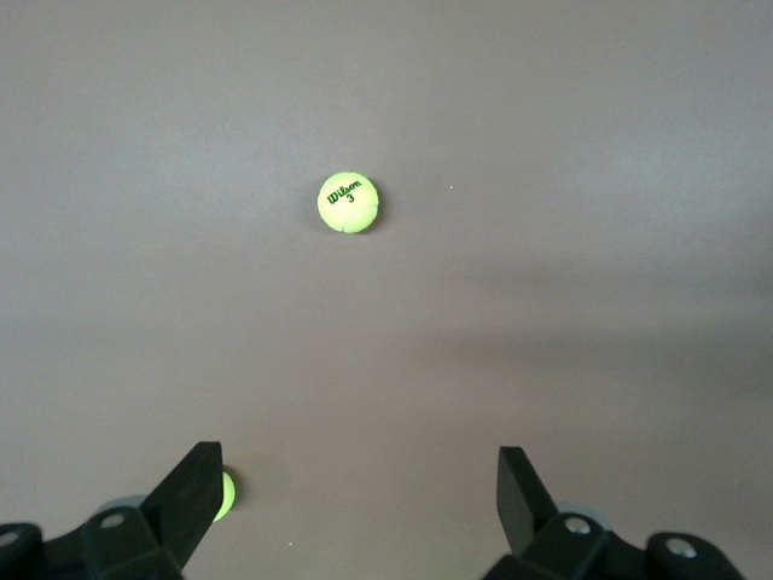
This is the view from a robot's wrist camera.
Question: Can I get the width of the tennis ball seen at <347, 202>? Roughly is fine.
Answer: 7 cm

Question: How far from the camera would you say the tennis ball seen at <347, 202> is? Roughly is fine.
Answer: 51 cm

